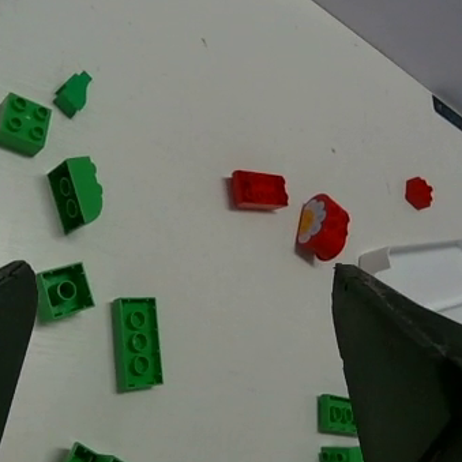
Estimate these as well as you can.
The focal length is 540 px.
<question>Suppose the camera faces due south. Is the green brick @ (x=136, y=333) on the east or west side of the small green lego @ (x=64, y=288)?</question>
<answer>west</answer>
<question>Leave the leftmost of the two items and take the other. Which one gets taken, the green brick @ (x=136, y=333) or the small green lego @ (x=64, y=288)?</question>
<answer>the green brick</answer>
